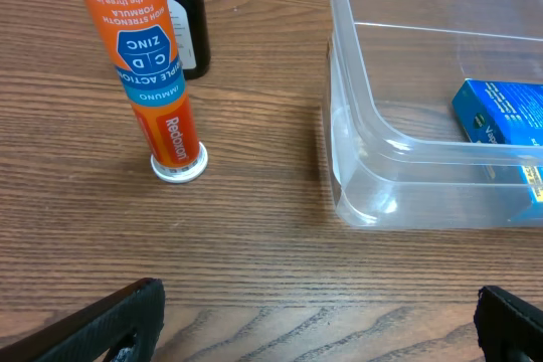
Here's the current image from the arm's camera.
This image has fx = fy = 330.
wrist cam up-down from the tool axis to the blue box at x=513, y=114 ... up by 0.5 inches
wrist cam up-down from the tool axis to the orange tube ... up by 2.8 inches
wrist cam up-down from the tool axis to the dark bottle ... up by 2.0 inches
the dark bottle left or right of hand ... left
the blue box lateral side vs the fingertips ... right
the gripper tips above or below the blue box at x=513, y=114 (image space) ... below
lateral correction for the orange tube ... left
